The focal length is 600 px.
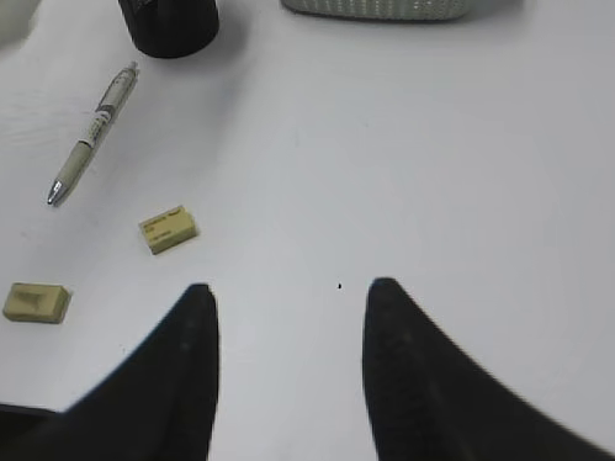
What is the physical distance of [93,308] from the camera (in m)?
0.37

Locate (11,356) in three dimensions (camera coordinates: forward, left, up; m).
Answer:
(0.353, 0.171, -0.073)

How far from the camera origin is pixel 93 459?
0.07m

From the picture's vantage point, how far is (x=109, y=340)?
355 mm

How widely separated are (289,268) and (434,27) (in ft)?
0.81

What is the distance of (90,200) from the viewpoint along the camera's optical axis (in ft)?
1.35

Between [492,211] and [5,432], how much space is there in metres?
0.31

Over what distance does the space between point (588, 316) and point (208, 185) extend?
0.25 metres

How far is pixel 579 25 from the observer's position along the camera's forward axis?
1.564 ft

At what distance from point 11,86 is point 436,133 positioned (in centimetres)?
33.4

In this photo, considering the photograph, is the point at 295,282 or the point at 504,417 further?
the point at 295,282

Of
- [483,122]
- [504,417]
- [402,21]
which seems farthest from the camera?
[402,21]

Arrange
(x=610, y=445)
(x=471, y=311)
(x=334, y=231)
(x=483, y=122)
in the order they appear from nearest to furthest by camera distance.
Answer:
1. (x=610, y=445)
2. (x=471, y=311)
3. (x=334, y=231)
4. (x=483, y=122)

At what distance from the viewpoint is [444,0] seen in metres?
0.47

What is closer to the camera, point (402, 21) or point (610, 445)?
point (610, 445)

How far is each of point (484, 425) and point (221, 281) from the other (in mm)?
307

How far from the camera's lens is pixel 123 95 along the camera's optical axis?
18.10 inches

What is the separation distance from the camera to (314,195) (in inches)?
15.84

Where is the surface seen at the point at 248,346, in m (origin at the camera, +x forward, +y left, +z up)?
(0.348, 0.034, -0.066)

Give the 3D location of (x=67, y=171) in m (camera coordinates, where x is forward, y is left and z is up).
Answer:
(0.415, 0.166, 0.040)

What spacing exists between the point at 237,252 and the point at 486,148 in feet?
0.60

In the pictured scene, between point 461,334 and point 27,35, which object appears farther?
point 27,35

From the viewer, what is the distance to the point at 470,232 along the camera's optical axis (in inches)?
14.96
